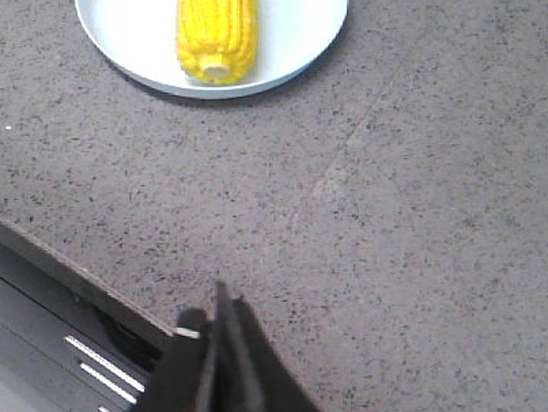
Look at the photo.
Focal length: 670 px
### Please determine whether the point at [305, 22] is closer to the camera than the point at [343, 396].
Nope.

### The point at [381, 234] is how far from the camera? Tell me briefly.
Roughly 15.1 inches from the viewpoint.

### Estimate how far from the lens the point at [163, 336] is. Answer in a sentence.
I'd say 13.6 inches.

### What is the distance between the point at [343, 396] and the point at [177, 22], measured point to point? Tell me briefly.
About 9.3 inches, straight-line.

### From this vantage point, how far off is the point at [494, 254]? Tell me briefly.
Estimated at 15.1 inches.

### Say whether the point at [177, 22] is located less than 9.1 inches from the camera that shot this.
Nope.

